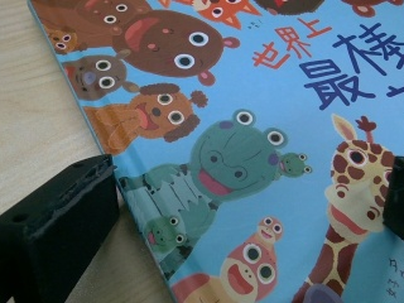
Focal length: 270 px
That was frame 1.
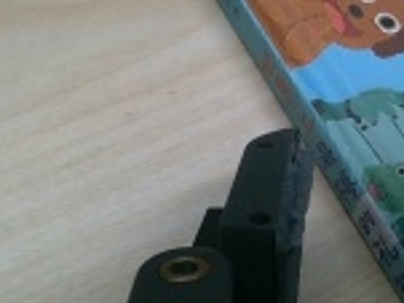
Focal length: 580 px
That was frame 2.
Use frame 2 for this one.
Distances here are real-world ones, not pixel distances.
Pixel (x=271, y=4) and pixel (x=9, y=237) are 7.1 cm apart.
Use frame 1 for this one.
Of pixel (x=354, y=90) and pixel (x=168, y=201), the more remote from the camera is pixel (x=354, y=90).
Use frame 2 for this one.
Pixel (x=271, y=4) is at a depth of 12.9 cm.
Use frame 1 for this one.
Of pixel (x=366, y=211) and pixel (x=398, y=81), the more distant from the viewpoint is pixel (x=398, y=81).
